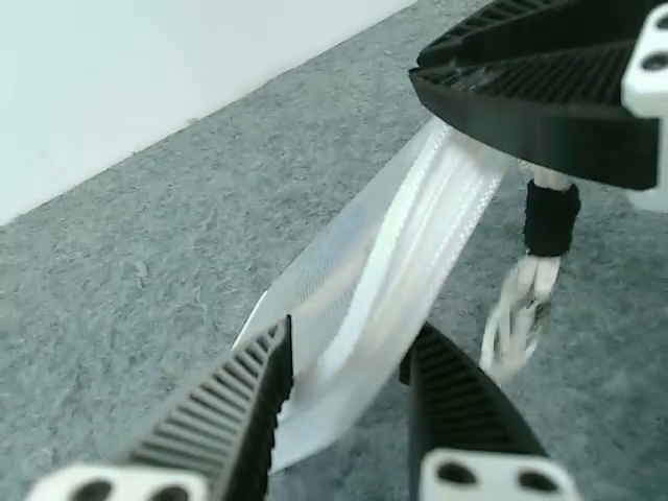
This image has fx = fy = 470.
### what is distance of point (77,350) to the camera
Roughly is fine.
approx. 0.33m

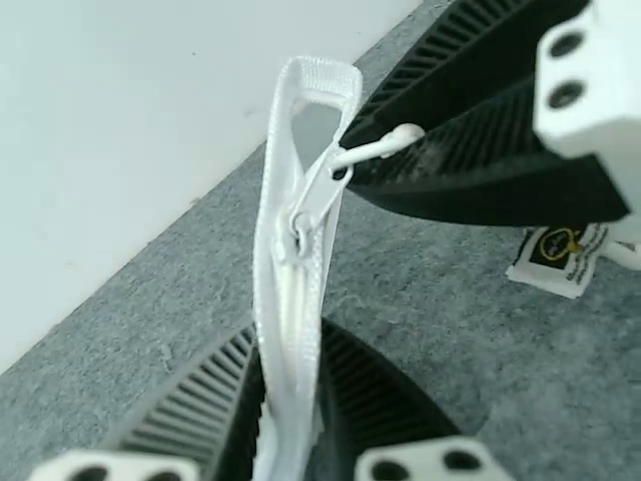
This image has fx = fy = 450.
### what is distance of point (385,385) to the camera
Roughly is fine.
approx. 0.10m

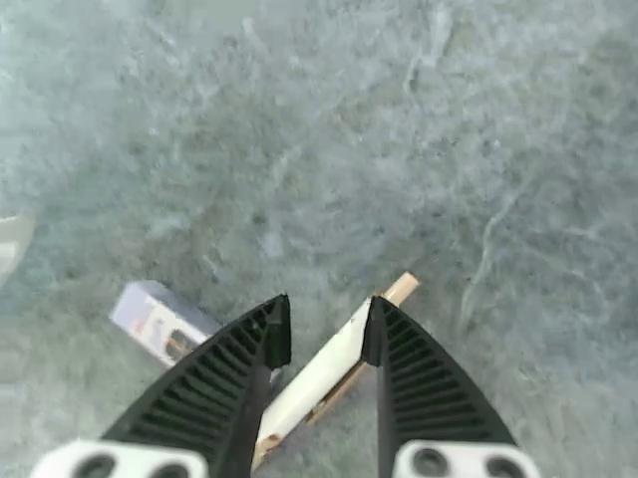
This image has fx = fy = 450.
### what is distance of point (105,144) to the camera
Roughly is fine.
approx. 0.19m

